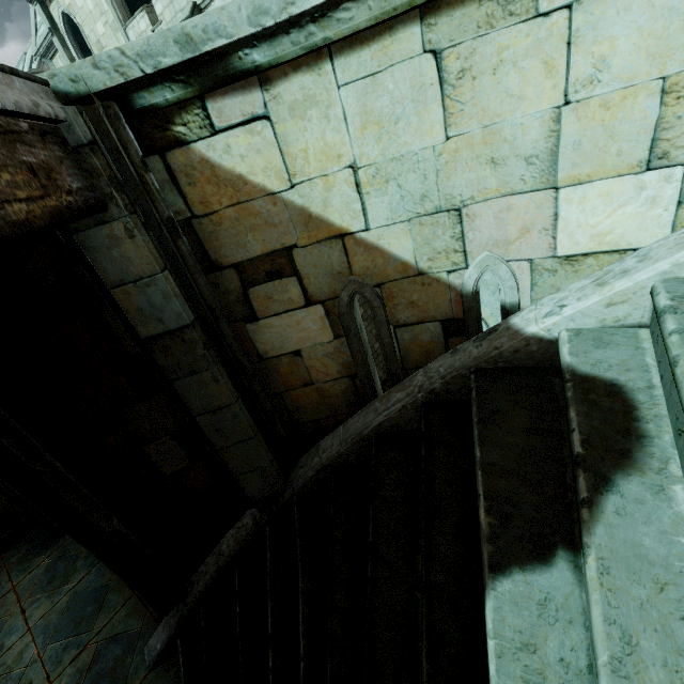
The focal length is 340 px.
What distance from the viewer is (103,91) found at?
188 cm

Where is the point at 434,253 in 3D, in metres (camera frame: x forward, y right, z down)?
(2.37, 0.64, -0.61)

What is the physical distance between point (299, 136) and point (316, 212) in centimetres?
46

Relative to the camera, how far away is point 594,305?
179cm

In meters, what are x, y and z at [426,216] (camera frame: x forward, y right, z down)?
(2.25, 0.56, -0.83)

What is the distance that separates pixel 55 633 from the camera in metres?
4.00

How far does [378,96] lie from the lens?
1.96 m

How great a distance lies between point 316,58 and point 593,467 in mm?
2387

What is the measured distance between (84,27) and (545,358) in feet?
91.2

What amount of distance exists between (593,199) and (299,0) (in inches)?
72.6

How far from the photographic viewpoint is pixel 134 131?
2092mm

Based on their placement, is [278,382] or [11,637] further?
[11,637]

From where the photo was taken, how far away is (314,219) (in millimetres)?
2379

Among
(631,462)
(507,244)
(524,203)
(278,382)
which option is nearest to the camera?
(631,462)

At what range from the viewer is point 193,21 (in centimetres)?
176

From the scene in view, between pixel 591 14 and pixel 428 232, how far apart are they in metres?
1.19

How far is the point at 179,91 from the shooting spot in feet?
6.44

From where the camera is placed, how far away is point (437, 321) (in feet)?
8.71

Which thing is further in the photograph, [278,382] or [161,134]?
[278,382]

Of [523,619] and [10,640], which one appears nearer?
[523,619]

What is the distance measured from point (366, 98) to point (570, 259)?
5.10 feet

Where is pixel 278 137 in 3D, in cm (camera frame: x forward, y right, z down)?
(213, -40, -127)

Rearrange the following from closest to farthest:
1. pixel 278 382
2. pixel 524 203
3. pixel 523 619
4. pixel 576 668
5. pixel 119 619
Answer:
pixel 576 668 < pixel 523 619 < pixel 524 203 < pixel 278 382 < pixel 119 619
